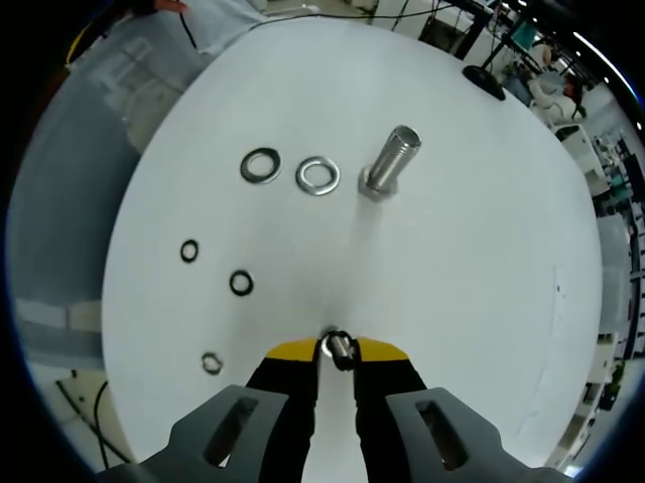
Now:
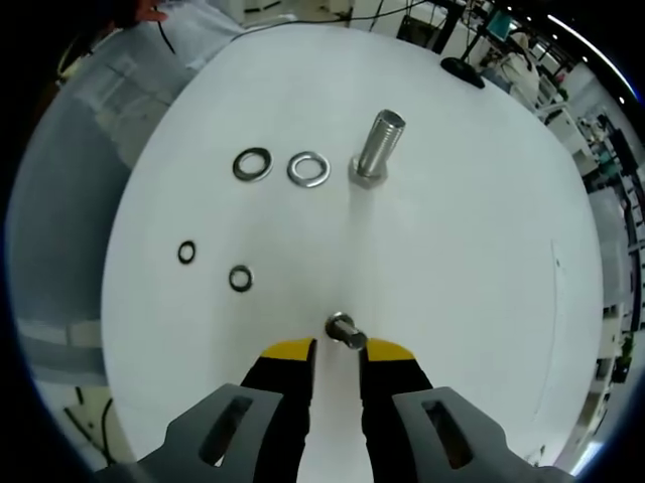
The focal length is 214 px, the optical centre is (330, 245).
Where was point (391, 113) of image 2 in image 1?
[407, 129]
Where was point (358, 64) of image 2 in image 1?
[377, 66]
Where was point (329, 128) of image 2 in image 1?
[342, 133]
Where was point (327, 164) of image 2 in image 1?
[337, 172]
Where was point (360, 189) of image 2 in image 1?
[368, 201]
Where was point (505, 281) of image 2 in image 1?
[503, 303]
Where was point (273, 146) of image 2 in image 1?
[283, 147]
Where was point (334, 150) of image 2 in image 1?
[345, 157]
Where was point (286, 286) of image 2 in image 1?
[286, 294]
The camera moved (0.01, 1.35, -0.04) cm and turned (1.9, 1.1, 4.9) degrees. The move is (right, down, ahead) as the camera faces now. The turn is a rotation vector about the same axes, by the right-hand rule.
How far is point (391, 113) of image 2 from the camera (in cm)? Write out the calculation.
Same point in image 1: (407, 129)
Lens distortion: too large to triangulate
Depth by eye: about 11.1 cm
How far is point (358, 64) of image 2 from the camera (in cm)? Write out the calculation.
Same point in image 1: (377, 66)
Lens distortion: too large to triangulate
Depth by eye: about 22.6 cm
